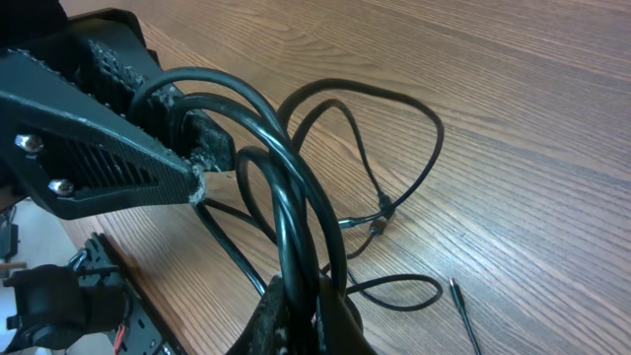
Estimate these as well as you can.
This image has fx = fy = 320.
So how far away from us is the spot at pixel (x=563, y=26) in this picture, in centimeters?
I'd say 38.6 cm.

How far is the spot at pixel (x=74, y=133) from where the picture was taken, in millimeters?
About 105 mm.

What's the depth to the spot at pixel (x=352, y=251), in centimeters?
Close to 39.9 cm.

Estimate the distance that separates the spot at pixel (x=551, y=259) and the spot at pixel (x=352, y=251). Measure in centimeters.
Approximately 20.8 cm.

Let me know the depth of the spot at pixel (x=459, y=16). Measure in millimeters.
Close to 440 mm.

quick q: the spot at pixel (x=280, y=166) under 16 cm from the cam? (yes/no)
yes

